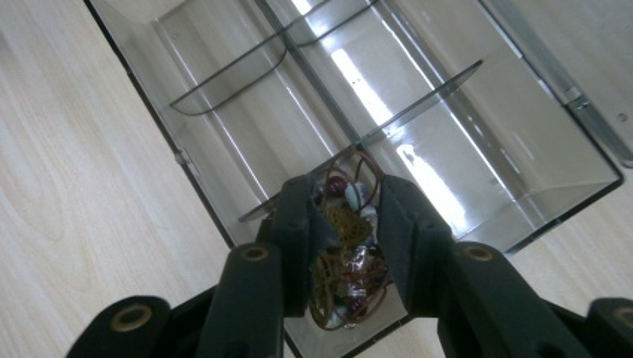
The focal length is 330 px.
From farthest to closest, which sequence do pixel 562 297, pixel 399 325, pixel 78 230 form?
pixel 78 230, pixel 562 297, pixel 399 325

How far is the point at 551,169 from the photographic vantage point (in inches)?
5.75

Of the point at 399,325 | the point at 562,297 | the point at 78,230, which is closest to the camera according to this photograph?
the point at 399,325

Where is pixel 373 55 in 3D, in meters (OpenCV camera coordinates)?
(0.029, -0.061, 0.160)

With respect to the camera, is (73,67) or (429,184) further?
(73,67)

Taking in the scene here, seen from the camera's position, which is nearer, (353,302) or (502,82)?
(353,302)

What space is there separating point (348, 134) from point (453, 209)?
6.0cm

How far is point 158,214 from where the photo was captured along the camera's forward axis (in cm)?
16.3

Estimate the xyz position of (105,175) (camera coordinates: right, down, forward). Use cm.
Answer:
(-11.0, -0.2, 16.8)

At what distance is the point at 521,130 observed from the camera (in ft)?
0.491

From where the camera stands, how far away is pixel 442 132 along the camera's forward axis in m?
0.153

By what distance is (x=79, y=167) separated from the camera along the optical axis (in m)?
0.169

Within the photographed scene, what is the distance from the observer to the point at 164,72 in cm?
17.0

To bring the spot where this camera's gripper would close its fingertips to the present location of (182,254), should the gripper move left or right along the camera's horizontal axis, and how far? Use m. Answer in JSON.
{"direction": "left", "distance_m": 0.075}

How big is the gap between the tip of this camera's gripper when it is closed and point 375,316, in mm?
46

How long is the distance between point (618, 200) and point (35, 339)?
0.947ft

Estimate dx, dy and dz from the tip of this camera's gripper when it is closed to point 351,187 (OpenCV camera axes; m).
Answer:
(0.006, -0.003, 0.026)

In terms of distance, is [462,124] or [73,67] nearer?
[462,124]

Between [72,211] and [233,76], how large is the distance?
11.1cm

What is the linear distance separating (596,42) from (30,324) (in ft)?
1.019

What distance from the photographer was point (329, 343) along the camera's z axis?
0.406 ft

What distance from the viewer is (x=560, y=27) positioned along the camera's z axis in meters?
0.154

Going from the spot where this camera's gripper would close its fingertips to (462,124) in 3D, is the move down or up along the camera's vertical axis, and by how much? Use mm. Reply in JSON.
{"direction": "up", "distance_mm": 32}

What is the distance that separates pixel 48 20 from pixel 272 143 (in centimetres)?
14.6

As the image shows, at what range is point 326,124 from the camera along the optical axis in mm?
159

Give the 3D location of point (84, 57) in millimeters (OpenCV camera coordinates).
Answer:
(-126, -66, 175)
